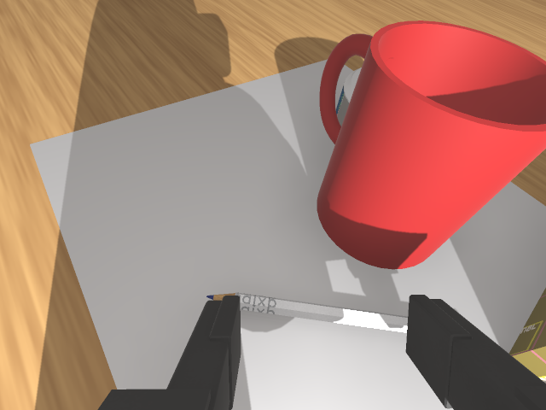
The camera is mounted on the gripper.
I wonder which is closer to the gripper fingertips, the pencil seen at (319, 312) or the mug seen at (422, 144).
Answer:
the pencil
In the wrist image, what vertical offset does the spot at pixel (364, 248) have from the end effector's pointing axis, in inches?
Answer:
up by 0.9 in
What vertical offset, in the gripper frame, lies between the spot at pixel (218, 283) and the gripper's approach axis, in inches?
Answer:
up by 0.3 in
Whether the spot at pixel (218, 283) is to the gripper's right.
Answer:
no
Operator question: is the spot at pixel (364, 248) to the gripper's left in this view?
Answer:
no
Report the horizontal and vertical correction that brings the gripper in line with the spot at pixel (136, 149). (in inches)
Answer:
left by 4.3 in, up by 2.9 in
How far must I push the gripper forward so the fingertips line up with the spot at pixel (364, 248), in inches?
Answer:
1.4 in
